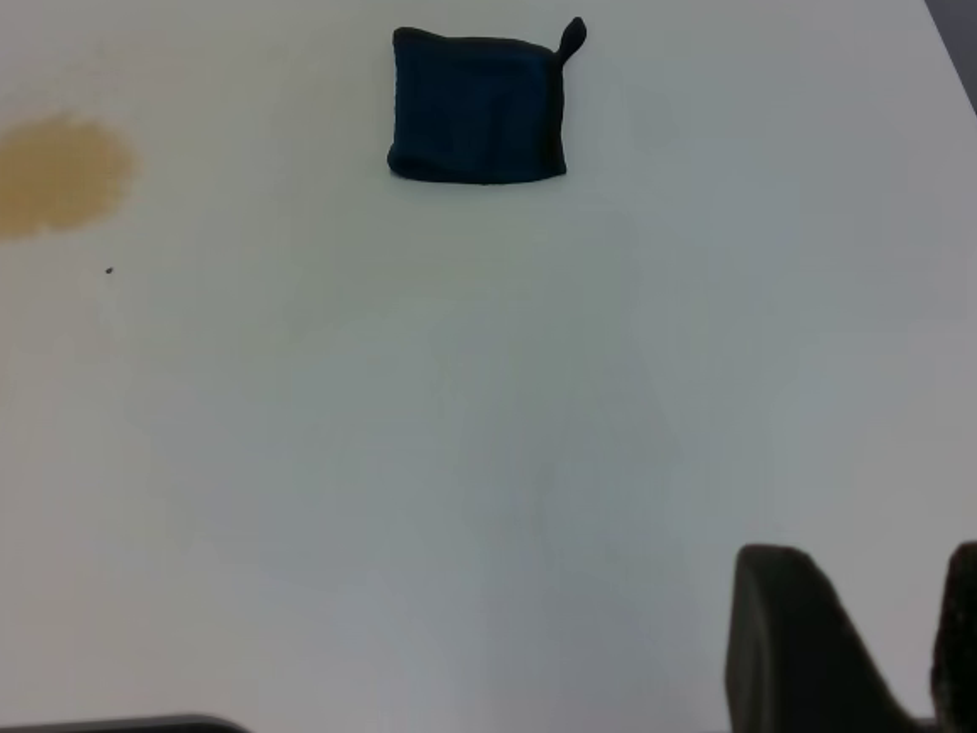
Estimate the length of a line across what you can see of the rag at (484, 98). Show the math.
True size ≈ 10.6 cm
Edge pixels: (393, 95), (564, 102)
Size in pixels = √((564 − 393)² + (102 − 95)²) = 171 px
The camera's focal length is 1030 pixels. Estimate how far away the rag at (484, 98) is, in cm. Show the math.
Distance = focal length × true size / size in pixels = 1030 × 10.6 / 171 = 63.8 cm
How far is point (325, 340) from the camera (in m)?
0.550
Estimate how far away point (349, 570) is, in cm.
48.2
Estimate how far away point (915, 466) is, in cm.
50.9
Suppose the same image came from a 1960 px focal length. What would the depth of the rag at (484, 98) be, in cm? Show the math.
Distance = focal length × true size / size in pixels = 1960 × 10.6 / 171 = 121.5 cm
